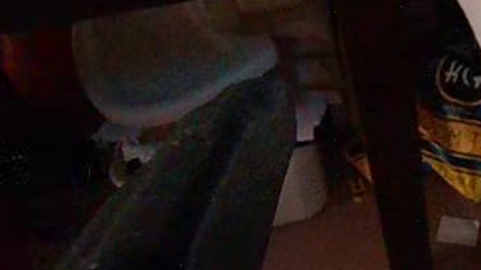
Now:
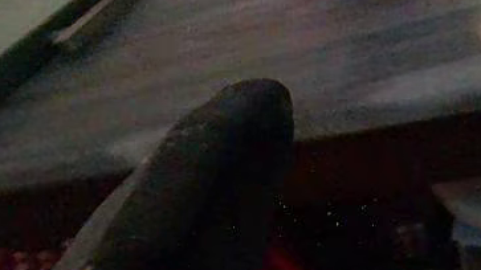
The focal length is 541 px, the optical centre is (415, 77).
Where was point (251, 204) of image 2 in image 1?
on the gripper
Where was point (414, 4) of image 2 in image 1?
out of view
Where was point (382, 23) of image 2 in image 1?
out of view
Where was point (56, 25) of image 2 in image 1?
out of view
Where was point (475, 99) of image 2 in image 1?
out of view
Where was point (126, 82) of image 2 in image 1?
out of view
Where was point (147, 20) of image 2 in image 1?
out of view
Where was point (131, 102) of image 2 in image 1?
out of view
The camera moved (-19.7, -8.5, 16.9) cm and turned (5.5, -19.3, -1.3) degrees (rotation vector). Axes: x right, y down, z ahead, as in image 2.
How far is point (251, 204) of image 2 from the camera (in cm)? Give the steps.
Same point in image 1: it moves with the camera, so can't triangulate
Depth ~ 7.8 cm
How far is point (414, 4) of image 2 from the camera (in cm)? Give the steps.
Same point in image 1: out of view, so can't triangulate
Depth ~ 36.9 cm
